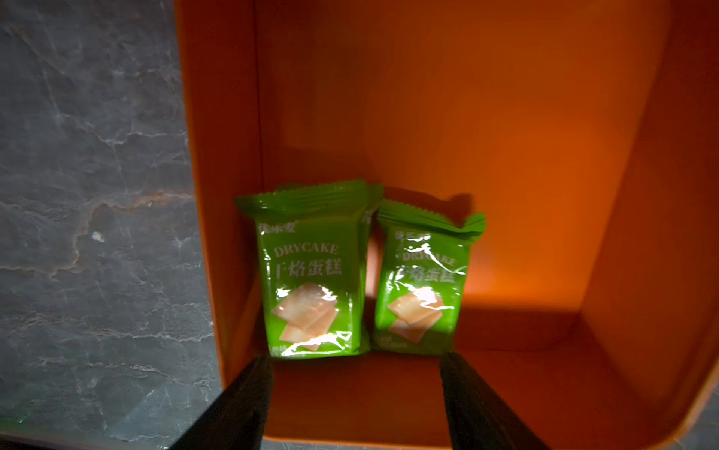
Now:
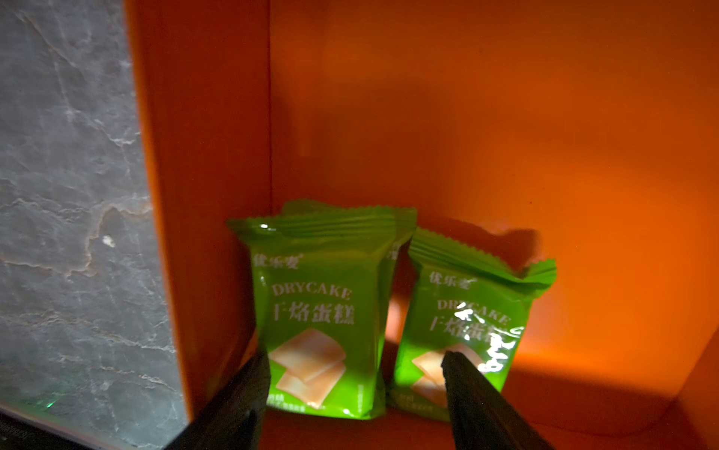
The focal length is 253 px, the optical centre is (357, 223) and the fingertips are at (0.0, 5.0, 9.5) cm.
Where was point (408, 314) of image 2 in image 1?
[382, 268]
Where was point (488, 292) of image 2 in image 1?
[439, 241]
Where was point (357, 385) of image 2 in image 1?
[347, 324]
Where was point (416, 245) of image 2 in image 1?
[383, 212]
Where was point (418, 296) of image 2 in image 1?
[387, 252]
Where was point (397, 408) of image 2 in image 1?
[379, 349]
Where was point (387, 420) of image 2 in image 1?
[371, 357]
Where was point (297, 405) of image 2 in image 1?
[299, 352]
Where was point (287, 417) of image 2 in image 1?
[290, 365]
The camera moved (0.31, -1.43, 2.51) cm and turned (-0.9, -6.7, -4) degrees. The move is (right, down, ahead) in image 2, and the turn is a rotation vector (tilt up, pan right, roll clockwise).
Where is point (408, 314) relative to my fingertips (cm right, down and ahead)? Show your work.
Same point in image 1: (382, 268)
Lens distortion: small
With the camera's turn undone = (382, 268) rotated by (0.9, 6.7, 4) degrees = (409, 267)
Parallax in y = 267 - 314 = -47 px
Pixels from centre = 267 - 223 = 44 px
Depth = (focal length * move down - pixels from centre * move ahead) / parallax = (253 * (-1.43) - 44 * 2.51) / (-47) = (-361.79 - 110.44) / (-47) = -472.23 / (-47) = 10.0 cm
Right of the camera: about 2.0 cm
Down from the camera: about 3.4 cm
Offset = (right, down, depth) - fingertips = (2.0, 3.4, 10.0) - (0.0, 5.0, 9.5) = (2.0, -1.6, 0.5) cm
Between the fingers? maybe
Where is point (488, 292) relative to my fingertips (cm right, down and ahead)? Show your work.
Same point in image 1: (439, 241)
Lens distortion: small
With the camera's turn undone = (439, 241) rotated by (0.9, 6.7, 4) degrees = (472, 245)
Parallax in y = 245 - 292 = -47 px
Pixels from centre = 245 - 223 = 22 px
Depth = (focal length * move down - pixels from centre * move ahead) / parallax = (253 * (-1.43) - 22 * 2.51) / (-47) = (-361.79 - 55.22) / (-47) = -417.01 / (-47) = 8.9 cm
Right of the camera = (x - centre x) * depth / focal length = (488 - 357) * 8.9 / 253 = 4.6 cm
Down from the camera = (y - centre y) * depth / focal length = (292 - 223) * 8.9 / 253 = 2.4 cm
Offset = (right, down, depth) - fingertips = (4.6, 2.4, 8.9) - (0.0, 5.0, 9.5) = (4.6, -2.6, -0.6) cm
Between the fingers? no
